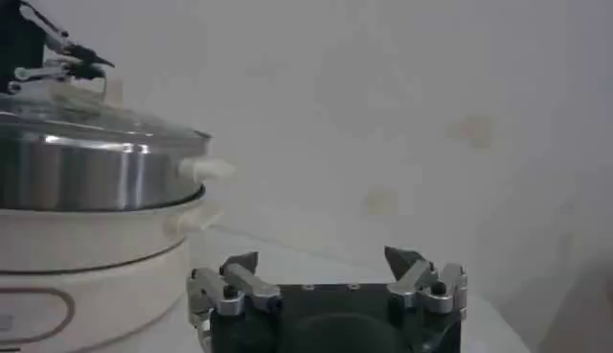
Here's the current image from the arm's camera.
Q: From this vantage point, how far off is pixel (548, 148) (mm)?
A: 567 millimeters
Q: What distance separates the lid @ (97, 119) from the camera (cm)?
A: 28.5 centimeters
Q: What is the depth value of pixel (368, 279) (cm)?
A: 59.1 centimeters
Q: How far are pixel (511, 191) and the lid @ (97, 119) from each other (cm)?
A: 65.9 centimeters
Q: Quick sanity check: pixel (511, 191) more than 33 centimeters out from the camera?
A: yes
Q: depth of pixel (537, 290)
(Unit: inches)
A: 24.1 inches
